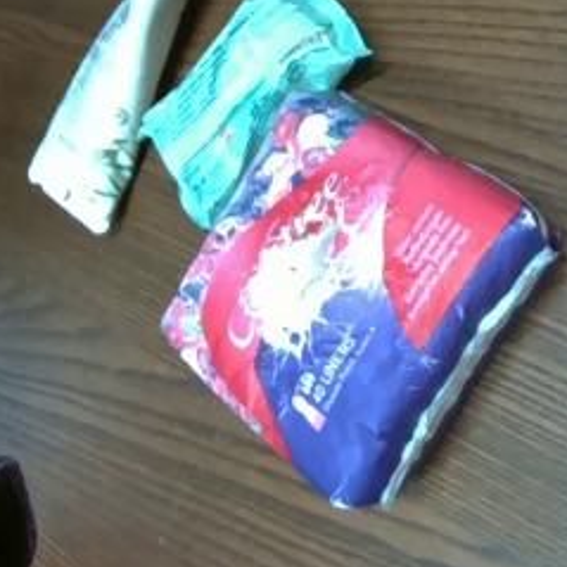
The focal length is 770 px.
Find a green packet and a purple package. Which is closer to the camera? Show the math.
Green packet: pixel (288, 46), depth ≈ 35.6 cm
Purple package: pixel (376, 257), depth ≈ 28.4 cm
Comparison: 28.4 < 35.6
Closer: purple package
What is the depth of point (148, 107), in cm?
42.1
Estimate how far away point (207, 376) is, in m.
0.324
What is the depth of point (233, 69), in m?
0.371
